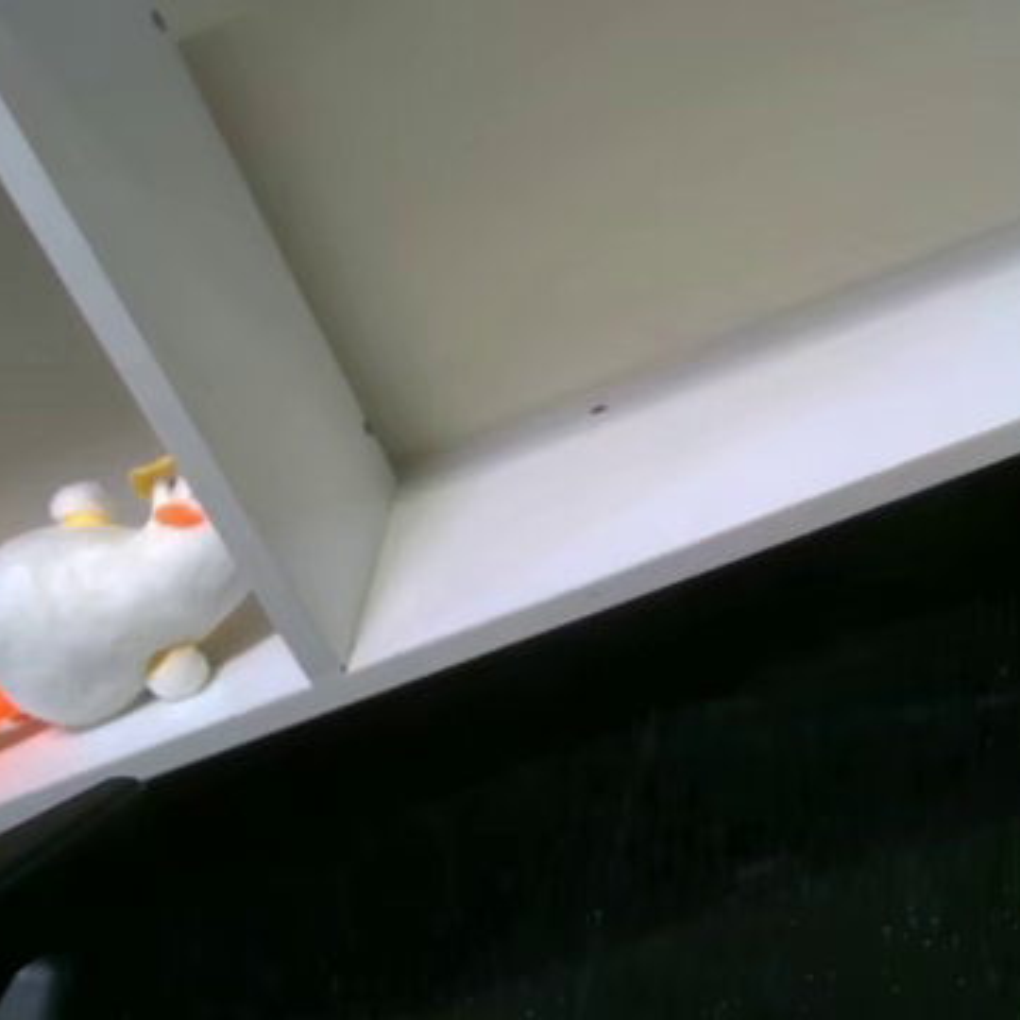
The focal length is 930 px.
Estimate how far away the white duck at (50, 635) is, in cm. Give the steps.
Physical span ≈ 7.5 cm
Endpoints: (14, 540), (84, 726)
Apparent span = √((84 - 14)² + (726 - 540)²) = 199 px
Distance from the camera = focal length × physical span / apparent span = 930 × 7.5 / 199 = 35.1 cm
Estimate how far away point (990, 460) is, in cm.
30.1
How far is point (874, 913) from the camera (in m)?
0.272
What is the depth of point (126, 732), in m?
0.342
